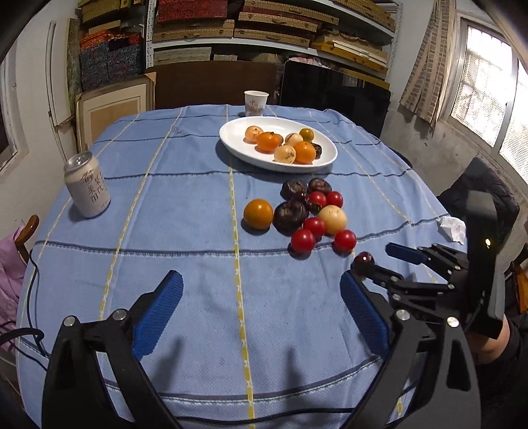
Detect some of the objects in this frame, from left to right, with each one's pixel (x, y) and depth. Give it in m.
white oval plate: [232, 133]; 0.419 m
pale yellow round fruit: [252, 132]; 0.407 m
white paper cup: [255, 101]; 0.514 m
pale yellow round fruit: [285, 154]; 0.341 m
dark brown mushroom: [289, 216]; 0.258 m
dark brown mushroom: [289, 187]; 0.304 m
pale yellow round fruit: [292, 139]; 0.408 m
red cherry tomato: [303, 241]; 0.233 m
red cherry tomato: [316, 225]; 0.252 m
red cherry tomato: [318, 198]; 0.292 m
dark brown mushroom: [320, 185]; 0.322 m
red cherry tomato: [333, 198]; 0.298 m
pale yellow round fruit: [335, 219]; 0.259 m
red cherry tomato: [346, 240]; 0.242 m

